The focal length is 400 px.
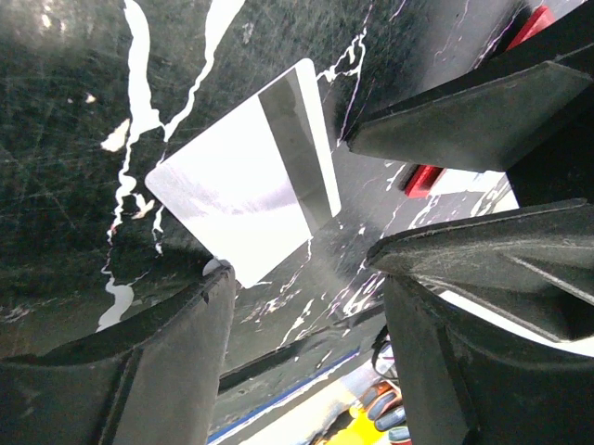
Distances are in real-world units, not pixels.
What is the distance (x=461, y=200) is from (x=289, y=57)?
25.6 centimetres

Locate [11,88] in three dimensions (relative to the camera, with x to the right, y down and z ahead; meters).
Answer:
(-0.047, -0.022, 0.067)

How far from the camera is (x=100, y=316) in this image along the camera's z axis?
0.121 m

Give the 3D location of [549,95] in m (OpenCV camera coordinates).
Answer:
(0.084, -0.042, 0.128)

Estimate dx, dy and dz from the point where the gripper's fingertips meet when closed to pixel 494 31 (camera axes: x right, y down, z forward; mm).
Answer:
(80, -100, 16)

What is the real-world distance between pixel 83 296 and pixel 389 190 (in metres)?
0.146

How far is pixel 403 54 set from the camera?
0.133 meters

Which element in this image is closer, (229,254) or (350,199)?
(229,254)

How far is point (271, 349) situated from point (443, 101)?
18.2 cm

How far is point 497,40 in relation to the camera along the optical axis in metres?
0.172

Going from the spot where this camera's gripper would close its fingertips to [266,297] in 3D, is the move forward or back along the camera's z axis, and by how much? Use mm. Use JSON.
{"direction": "forward", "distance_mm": 41}

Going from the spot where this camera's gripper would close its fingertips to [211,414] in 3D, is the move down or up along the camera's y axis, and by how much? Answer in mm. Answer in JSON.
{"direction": "down", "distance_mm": 40}

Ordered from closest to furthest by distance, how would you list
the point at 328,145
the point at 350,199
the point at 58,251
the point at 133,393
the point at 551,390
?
1. the point at 551,390
2. the point at 133,393
3. the point at 58,251
4. the point at 328,145
5. the point at 350,199

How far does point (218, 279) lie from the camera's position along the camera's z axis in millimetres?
132

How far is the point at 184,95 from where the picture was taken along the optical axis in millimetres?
89

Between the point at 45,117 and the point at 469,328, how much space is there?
94 millimetres

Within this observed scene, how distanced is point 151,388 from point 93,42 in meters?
0.064

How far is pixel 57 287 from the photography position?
4.01 inches

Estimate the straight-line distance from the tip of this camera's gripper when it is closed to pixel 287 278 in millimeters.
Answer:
46

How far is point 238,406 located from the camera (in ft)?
0.969

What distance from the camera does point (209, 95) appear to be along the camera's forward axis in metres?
0.094

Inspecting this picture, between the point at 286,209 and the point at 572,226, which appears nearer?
the point at 572,226

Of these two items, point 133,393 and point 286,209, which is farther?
point 286,209

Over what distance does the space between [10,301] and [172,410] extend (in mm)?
46

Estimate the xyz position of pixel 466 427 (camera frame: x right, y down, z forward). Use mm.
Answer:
(30, 36, 69)

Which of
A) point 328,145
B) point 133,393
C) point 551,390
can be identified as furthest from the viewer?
point 328,145

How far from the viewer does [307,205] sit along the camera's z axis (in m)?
0.159
